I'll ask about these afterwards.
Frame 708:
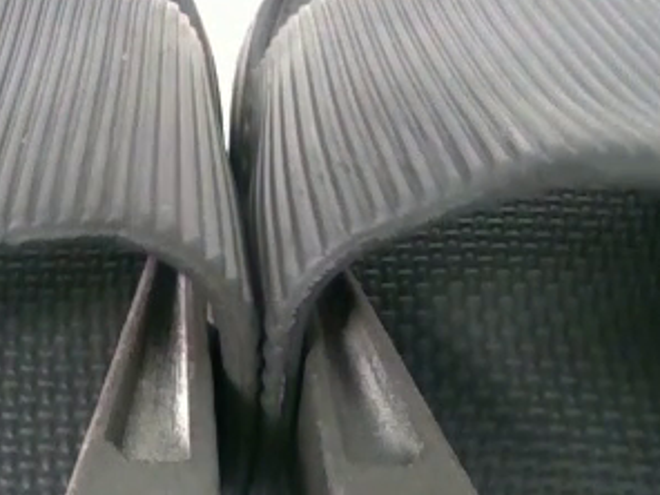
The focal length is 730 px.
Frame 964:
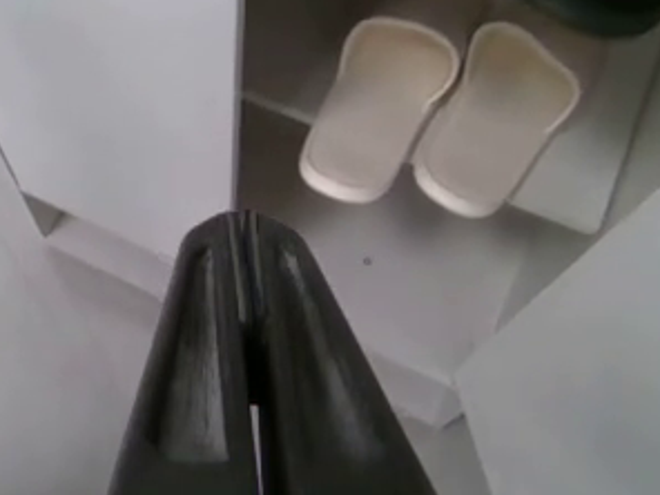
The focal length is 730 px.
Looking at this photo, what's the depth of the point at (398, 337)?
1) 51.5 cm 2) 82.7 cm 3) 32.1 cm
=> 2)
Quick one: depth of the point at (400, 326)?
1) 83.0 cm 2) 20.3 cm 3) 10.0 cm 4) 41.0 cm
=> 1)
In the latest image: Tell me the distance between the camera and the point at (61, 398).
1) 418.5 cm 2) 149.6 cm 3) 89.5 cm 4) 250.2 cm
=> 3)
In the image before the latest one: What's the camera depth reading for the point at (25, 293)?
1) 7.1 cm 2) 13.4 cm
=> 2)
